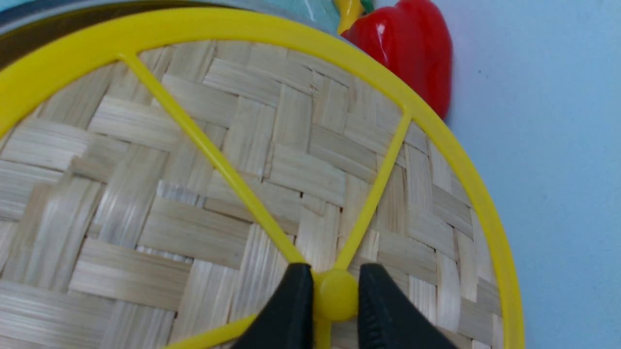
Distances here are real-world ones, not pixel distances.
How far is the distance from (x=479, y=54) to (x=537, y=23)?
47 mm

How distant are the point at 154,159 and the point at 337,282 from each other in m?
0.056

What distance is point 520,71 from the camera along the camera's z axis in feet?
0.906

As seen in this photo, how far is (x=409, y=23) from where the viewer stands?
12.45 inches

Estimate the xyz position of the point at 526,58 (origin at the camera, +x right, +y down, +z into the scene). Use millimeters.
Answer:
(127, -76, 271)

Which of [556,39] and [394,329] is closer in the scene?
[394,329]

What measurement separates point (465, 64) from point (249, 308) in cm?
27.0

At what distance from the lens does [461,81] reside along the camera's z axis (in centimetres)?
32.2

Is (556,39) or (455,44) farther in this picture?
(455,44)

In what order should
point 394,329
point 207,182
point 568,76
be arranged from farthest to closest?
1. point 568,76
2. point 207,182
3. point 394,329

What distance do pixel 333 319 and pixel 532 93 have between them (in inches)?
8.91

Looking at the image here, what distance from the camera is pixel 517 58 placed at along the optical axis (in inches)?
10.90

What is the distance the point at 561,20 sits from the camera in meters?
0.248

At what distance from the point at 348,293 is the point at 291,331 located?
0.028 meters

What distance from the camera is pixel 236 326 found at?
103mm

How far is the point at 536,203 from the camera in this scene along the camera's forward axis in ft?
0.923

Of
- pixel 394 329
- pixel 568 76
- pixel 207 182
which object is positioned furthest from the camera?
pixel 568 76

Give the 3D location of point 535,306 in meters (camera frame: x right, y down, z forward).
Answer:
(0.142, 0.082, 0.292)

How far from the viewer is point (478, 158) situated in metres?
0.320

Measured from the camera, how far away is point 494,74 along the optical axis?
29.5 centimetres

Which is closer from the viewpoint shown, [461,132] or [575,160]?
[575,160]

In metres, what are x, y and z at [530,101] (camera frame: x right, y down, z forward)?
(0.130, -0.050, 0.274)
